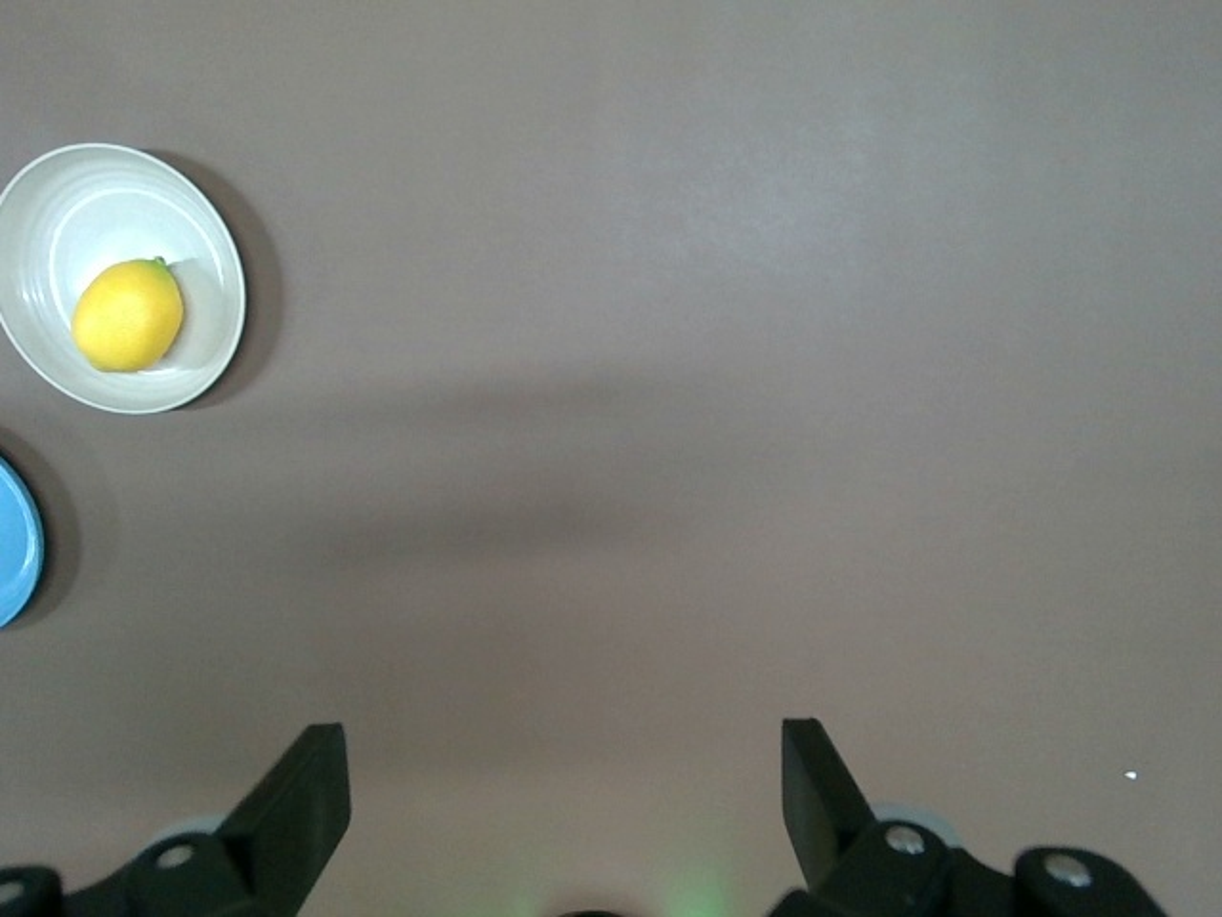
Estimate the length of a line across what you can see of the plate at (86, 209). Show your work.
Actual size ≈ 20.1 cm
Edges: (123, 148), (123, 411)
Size in pixels = 411 - 148 = 263 px
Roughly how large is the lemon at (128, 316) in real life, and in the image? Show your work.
Actual size ≈ 8.5 cm
Edges: (87, 358), (171, 274)
Size in pixels = √((171 - 87)² + (358 - 274)²) = 119 px
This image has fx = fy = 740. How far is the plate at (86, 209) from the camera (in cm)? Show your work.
Depth = focal length · actual size / size in pixels = 740 · 20.1 / 263 = 56.6 cm
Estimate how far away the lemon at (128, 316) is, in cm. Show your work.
Depth = focal length · actual size / size in pixels = 740 · 8.5 / 119 = 52.9 cm
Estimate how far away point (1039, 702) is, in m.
0.62
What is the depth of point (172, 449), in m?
0.61
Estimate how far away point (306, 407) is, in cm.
59.5
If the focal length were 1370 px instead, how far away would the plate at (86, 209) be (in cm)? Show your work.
Depth = focal length · actual size / size in pixels = 1370 · 20.1 / 263 = 104.7 cm
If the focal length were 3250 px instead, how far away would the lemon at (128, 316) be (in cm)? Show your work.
Depth = focal length · actual size / size in pixels = 3250 · 8.5 / 119 = 232.1 cm
